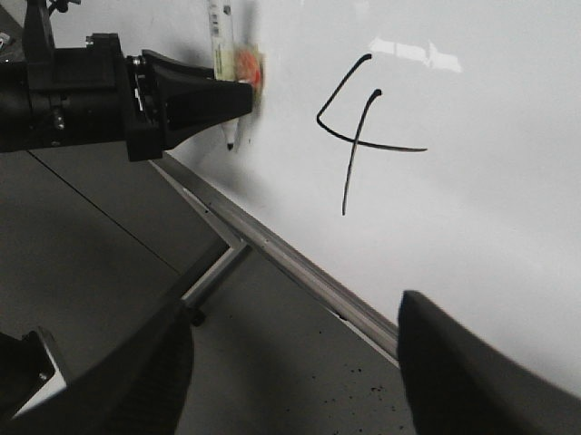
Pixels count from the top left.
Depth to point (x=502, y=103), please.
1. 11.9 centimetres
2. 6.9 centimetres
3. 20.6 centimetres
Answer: 3
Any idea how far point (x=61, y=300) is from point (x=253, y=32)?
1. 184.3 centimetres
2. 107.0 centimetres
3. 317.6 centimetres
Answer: 2
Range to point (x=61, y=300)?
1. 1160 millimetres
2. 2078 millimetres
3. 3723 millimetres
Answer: 1
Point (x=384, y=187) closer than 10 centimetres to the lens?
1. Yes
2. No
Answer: 2
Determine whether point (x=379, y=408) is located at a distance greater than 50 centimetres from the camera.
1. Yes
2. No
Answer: 1
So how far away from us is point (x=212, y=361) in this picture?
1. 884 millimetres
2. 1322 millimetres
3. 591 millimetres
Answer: 2
